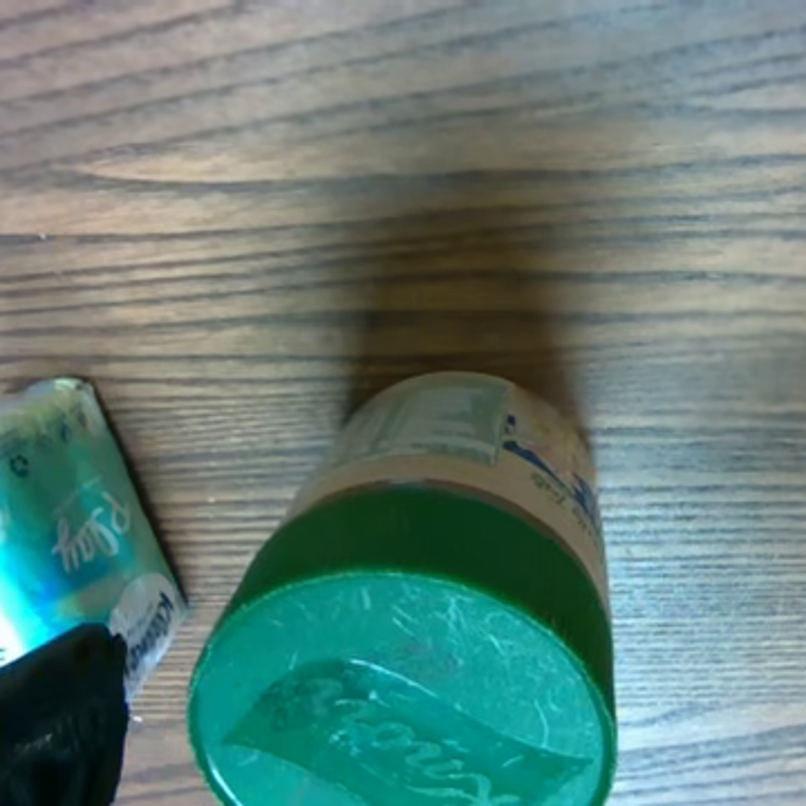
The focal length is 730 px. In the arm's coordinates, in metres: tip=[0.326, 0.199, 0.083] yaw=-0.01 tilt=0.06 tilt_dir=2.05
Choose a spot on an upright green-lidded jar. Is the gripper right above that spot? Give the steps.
Upright green-lidded jar: pixel (415, 670)
Going straight down, the gripper lands at: (508, 650)
Error right in the picture ~ -0.013 m
Error up in the picture ~ -0.004 m
Picture right, in the arm's axes = (cos(yaw), sin(yaw)) = (cos(-0.01), sin(-0.01)) = (1.000, -0.010)
Picture up, in the arm's axes = (-sin(yaw), cos(yaw)) = (0.010, 1.000)
Move = error right * picture right + error up * picture up = -0.013 * (1.000, -0.010) + (-0.004) * (0.010, 1.000) = (-0.013, -0.004) m
New position = tip + move = (0.326, 0.199) + (-0.013, -0.004) = (0.313, 0.195) m
Distance to move = sqrt((-0.013)**2 + (-0.004)**2) = 0.014 m
Lined up (within 0.02 m)? 0.014 < 0.02, so yes
